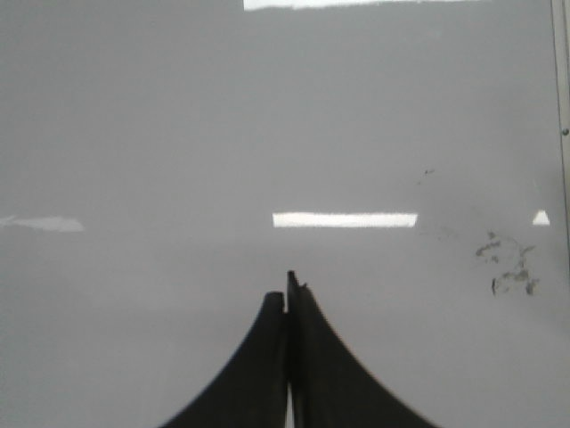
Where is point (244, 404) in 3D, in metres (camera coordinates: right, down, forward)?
(-0.006, 0.030, 0.066)

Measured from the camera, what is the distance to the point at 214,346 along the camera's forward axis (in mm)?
410

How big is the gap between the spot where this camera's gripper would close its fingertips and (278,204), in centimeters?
29.9

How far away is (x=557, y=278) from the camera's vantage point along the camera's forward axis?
0.392 metres

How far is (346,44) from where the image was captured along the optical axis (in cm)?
42.2

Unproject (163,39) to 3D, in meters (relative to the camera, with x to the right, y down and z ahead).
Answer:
(-0.116, -0.161, 0.432)

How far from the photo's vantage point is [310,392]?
0.234 feet

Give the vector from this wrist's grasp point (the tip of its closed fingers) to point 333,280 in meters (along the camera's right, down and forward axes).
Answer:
(0.044, 0.039, 0.290)

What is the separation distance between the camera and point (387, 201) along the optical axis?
1.337 feet

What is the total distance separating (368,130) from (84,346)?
0.336 metres

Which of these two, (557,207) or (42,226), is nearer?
(557,207)

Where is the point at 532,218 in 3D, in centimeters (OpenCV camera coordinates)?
(22.4, 1.4, 39.8)

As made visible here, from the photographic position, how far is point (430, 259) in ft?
1.316

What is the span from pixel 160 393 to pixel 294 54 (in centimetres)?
34.3

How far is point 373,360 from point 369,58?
0.281m

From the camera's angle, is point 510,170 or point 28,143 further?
point 28,143

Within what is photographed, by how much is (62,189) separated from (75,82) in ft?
0.346

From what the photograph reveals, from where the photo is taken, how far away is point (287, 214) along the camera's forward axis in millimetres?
413

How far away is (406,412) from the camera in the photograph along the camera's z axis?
0.064 metres

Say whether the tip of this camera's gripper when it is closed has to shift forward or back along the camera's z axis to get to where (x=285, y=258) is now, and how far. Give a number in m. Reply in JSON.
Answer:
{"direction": "forward", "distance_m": 0.294}

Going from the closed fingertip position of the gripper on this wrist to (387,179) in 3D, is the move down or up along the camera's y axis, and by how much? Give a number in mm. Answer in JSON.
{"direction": "up", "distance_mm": 54}

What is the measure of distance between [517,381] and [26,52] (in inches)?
21.80

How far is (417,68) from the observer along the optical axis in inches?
16.35

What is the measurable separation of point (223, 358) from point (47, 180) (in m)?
0.241

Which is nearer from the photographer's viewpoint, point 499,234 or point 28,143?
point 499,234
